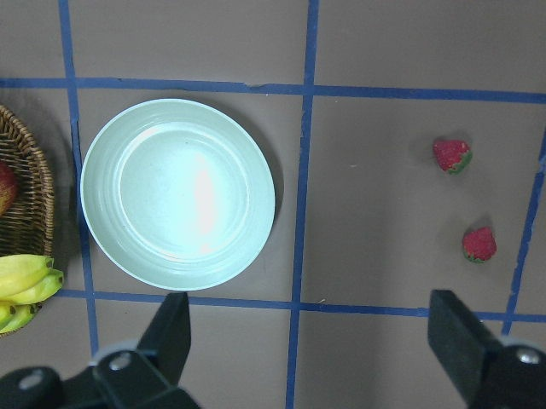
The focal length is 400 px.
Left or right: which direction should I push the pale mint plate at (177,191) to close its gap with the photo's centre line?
Right.
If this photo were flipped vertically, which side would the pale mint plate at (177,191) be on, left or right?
Left.
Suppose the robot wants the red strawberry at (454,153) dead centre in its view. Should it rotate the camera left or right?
Right.
